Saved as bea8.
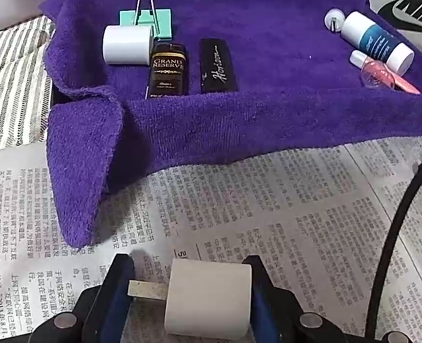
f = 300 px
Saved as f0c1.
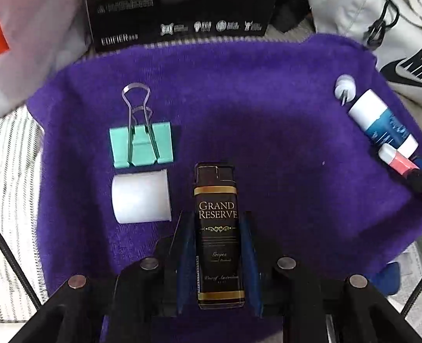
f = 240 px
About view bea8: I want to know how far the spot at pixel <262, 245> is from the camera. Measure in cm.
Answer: 13.5
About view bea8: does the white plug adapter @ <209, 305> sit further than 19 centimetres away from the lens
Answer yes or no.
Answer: no
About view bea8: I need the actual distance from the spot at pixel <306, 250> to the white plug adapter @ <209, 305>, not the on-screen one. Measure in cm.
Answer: 6.3
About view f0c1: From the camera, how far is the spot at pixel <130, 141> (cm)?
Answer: 14.8
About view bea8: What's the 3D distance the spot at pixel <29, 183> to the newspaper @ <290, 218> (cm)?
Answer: 13.4
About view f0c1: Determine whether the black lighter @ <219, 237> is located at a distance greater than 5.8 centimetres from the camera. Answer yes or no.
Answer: yes
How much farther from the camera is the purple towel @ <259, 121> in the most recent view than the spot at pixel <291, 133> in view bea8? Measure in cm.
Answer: 2.8
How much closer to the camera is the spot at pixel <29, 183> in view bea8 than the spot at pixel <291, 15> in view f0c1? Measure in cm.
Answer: 14.1
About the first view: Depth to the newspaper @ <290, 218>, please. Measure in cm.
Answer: 14.6
